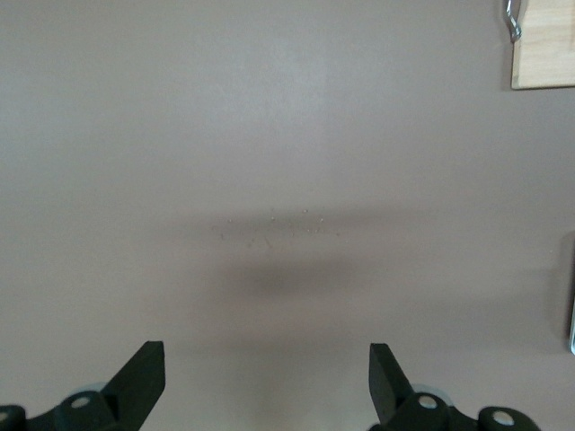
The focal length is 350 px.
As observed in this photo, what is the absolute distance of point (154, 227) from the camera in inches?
20.45

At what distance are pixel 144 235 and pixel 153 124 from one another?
16.4cm

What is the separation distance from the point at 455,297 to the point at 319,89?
1.231 feet

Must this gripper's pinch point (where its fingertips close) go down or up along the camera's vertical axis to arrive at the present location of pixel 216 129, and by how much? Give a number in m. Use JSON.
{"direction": "up", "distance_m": 0.188}

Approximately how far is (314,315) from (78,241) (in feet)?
1.25

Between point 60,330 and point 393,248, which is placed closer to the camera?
point 393,248

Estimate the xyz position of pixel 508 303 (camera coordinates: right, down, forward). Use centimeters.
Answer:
(34.0, 13.1, 54.0)

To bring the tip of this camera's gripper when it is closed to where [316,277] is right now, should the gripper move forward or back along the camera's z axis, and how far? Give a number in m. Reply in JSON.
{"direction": "forward", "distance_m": 0.370}

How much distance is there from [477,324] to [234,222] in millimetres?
414

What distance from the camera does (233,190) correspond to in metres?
0.51

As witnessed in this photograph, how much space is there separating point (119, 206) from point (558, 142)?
0.64 meters

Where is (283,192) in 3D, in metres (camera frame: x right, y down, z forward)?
(-0.010, -0.039, 0.505)

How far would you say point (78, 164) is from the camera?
500 mm

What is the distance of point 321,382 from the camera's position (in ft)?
1.89

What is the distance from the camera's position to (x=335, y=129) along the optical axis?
0.48 meters

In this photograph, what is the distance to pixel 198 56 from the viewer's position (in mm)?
465

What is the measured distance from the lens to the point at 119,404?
0.11m

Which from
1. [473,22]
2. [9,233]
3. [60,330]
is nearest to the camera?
[473,22]

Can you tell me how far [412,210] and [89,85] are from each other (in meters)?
0.49

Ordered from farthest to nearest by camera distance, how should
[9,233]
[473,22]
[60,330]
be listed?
[60,330]
[9,233]
[473,22]

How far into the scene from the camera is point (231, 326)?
555mm

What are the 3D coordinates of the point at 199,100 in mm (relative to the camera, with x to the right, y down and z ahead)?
(-124, -164, 478)

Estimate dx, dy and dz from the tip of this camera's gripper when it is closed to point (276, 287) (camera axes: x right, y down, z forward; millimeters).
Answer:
(-11, 43, 375)

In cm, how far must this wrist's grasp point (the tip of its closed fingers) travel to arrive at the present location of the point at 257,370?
45.1

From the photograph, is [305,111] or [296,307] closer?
[305,111]

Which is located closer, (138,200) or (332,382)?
(138,200)

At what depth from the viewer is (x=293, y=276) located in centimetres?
53.4
